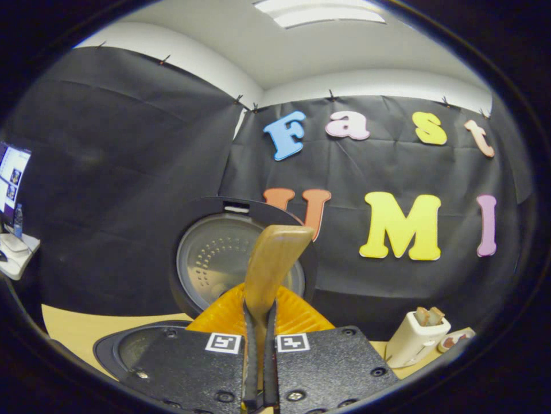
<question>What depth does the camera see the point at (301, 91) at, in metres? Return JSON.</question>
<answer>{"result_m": 1.674}</answer>
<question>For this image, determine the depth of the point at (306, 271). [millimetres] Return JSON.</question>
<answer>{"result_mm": 185}</answer>
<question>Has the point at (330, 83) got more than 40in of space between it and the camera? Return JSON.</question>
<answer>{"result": true}</answer>
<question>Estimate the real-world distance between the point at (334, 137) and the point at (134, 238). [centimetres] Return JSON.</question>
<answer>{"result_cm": 109.3}</answer>
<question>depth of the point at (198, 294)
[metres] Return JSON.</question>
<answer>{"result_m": 0.225}</answer>
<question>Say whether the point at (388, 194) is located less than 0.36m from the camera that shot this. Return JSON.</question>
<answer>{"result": false}</answer>
